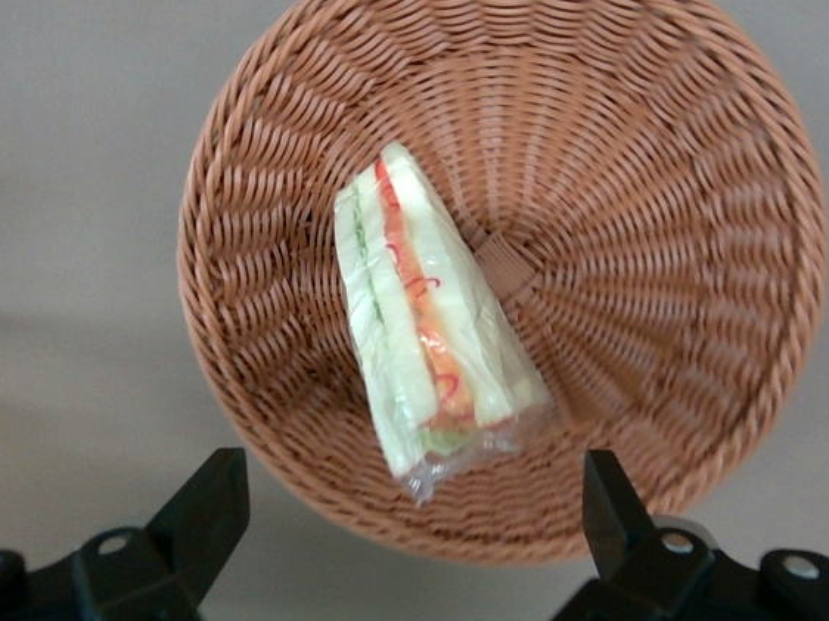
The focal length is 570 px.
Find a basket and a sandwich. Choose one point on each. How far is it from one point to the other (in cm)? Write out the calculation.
Basket: pixel (649, 208), depth ≈ 28.9 cm
Sandwich: pixel (429, 319), depth ≈ 21.0 cm
Gap across the image ≈ 11.7 cm
Depth gap = 28.9 - 21.0 = 7.9 cm
Straight-line distance = sqrt(gap across the image^2 + depth gap^2) = sqrt(11.7^2 + 7.9^2) = 14.1 cm
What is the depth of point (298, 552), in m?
0.36
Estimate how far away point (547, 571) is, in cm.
36.0
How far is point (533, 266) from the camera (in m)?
0.30
